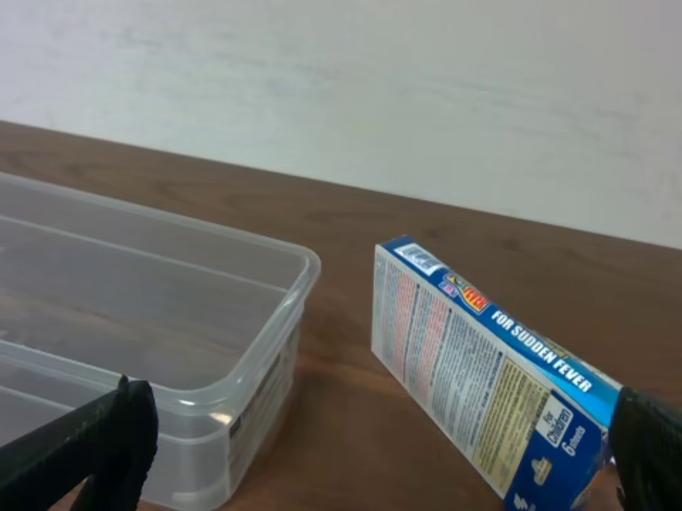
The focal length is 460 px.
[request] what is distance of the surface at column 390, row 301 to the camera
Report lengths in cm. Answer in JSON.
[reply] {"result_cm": 30.9}
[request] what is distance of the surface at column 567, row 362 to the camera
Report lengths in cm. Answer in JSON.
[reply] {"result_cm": 20.8}
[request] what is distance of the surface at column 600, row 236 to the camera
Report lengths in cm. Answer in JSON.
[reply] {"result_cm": 57.4}
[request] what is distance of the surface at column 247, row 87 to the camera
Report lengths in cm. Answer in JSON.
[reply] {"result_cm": 59.3}
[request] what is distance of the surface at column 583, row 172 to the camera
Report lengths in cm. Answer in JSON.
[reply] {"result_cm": 54.5}
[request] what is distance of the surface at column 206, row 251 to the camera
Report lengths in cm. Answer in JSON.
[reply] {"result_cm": 31.3}
